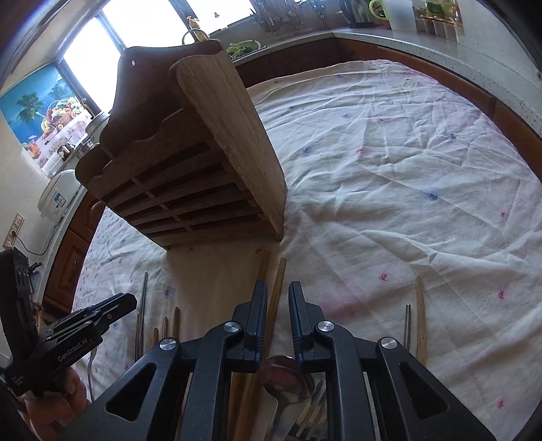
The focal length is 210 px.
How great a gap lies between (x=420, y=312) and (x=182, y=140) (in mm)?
161

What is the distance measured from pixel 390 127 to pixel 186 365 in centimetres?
26.2

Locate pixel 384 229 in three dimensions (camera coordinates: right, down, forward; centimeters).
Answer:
(7.6, -0.2, 13.2)

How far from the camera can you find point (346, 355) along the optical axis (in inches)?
2.38

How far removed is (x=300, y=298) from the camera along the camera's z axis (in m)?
0.101

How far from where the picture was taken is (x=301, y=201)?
0.172 meters

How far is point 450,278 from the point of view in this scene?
0.311 feet

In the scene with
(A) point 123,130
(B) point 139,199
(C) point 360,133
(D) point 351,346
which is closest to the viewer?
(D) point 351,346

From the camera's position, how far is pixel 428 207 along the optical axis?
0.410ft

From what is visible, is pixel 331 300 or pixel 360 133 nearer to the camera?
pixel 331 300

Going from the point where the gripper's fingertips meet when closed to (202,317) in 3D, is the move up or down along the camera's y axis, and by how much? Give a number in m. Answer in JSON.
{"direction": "down", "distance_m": 0.030}

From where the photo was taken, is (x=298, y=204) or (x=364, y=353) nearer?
(x=364, y=353)

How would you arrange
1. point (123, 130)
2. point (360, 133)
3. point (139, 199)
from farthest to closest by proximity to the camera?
1. point (360, 133)
2. point (139, 199)
3. point (123, 130)

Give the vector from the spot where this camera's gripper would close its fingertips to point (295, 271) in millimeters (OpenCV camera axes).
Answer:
(13, -10, 13)

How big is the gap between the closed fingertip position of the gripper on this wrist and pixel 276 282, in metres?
0.014

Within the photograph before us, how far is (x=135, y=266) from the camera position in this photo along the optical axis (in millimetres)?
219

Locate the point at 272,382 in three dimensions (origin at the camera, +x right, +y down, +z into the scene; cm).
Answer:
(-0.2, 8.1, 9.2)

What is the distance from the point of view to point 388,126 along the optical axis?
0.186 meters

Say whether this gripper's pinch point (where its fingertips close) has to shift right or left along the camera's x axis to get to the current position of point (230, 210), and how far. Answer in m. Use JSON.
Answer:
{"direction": "left", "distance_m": 0.031}

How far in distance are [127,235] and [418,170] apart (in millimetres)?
384

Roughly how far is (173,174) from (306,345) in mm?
114

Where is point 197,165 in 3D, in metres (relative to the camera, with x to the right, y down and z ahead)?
(-0.043, -0.037, 0.105)

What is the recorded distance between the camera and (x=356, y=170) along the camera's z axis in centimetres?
16.9

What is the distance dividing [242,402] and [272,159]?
17.9 cm

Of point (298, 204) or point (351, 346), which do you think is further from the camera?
point (298, 204)

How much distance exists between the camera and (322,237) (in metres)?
0.148

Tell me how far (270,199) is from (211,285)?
8.4 centimetres
